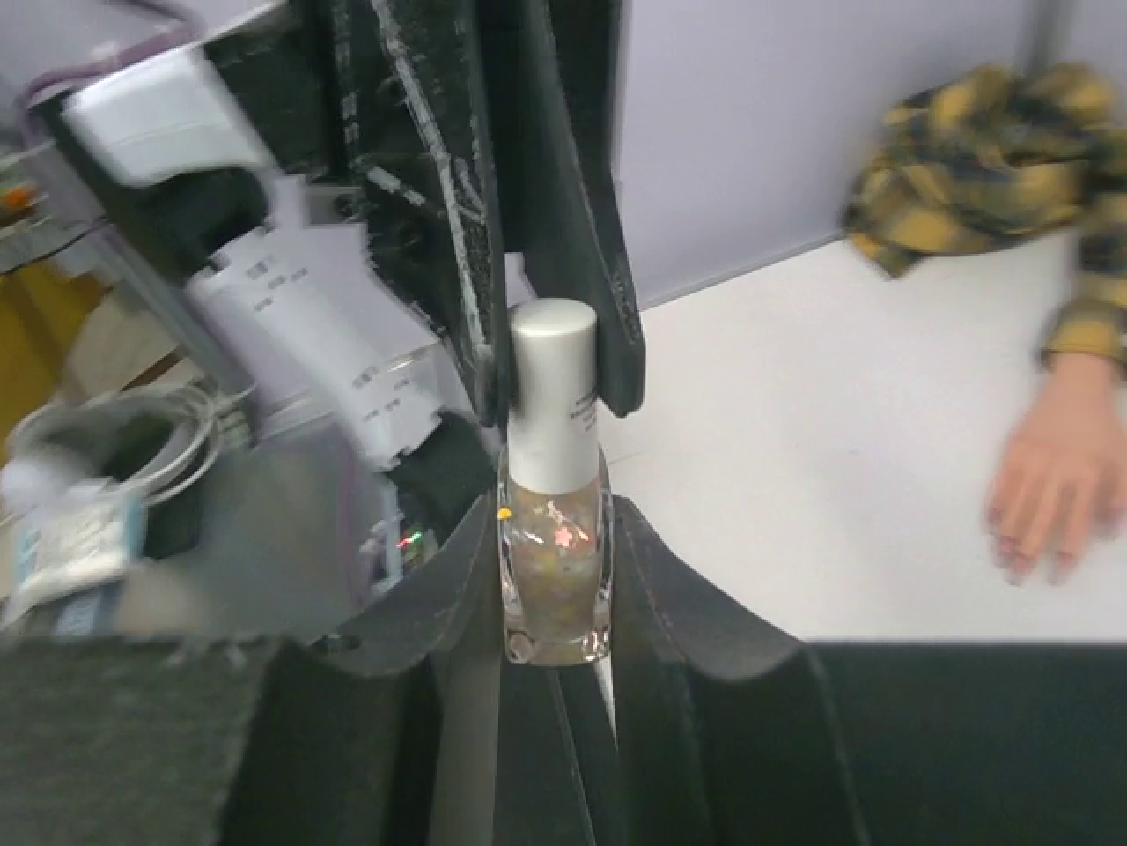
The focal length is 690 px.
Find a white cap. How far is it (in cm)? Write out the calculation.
Position in the image: (553, 423)
Endpoints: (552, 298), (552, 494)
Apparent size = 494 - 298 = 196 px
Real size ≈ 3.3 cm
Depth = focal length × real size / apparent size = 690 × 3.3 / 196 = 11.6 cm
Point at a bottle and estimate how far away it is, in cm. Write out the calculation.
Position in the image: (553, 492)
Endpoints: (554, 300), (554, 665)
Apparent size = 665 - 300 = 365 px
Real size ≈ 6.6 cm
Depth = focal length × real size / apparent size = 690 × 6.6 / 365 = 12.5 cm
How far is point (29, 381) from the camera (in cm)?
243.9
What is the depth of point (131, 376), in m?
2.531
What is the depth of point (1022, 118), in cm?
72.6
